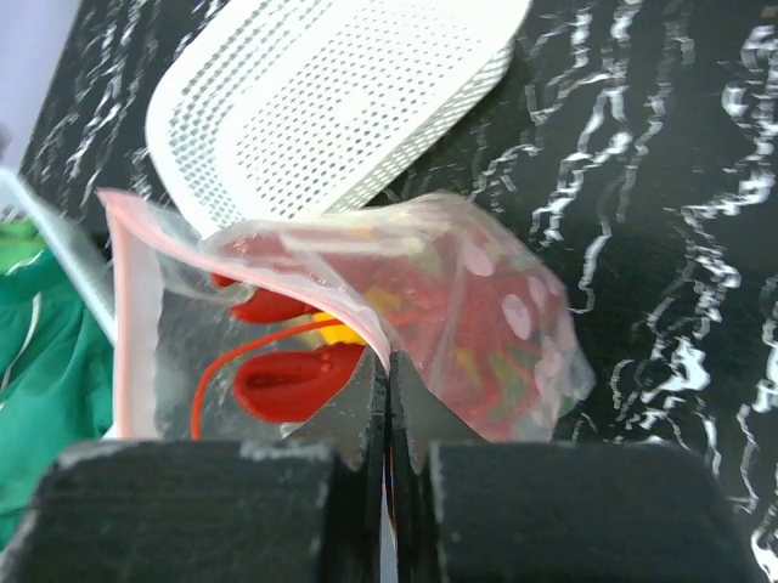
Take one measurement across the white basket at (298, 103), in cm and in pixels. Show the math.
Physical size ≈ 30.7 cm
Edge pixels: (147, 117), (461, 117)
Size in the image = 461 - 147 = 314 px
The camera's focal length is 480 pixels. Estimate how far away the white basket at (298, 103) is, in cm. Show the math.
Depth = focal length * physical size / size in the image = 480 * 30.7 / 314 = 46.9 cm
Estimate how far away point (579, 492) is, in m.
0.032
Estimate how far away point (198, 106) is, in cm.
49.6
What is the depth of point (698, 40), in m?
0.395
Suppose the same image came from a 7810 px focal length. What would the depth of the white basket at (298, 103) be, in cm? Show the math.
Depth = focal length * physical size / size in the image = 7810 * 30.7 / 314 = 763.6 cm
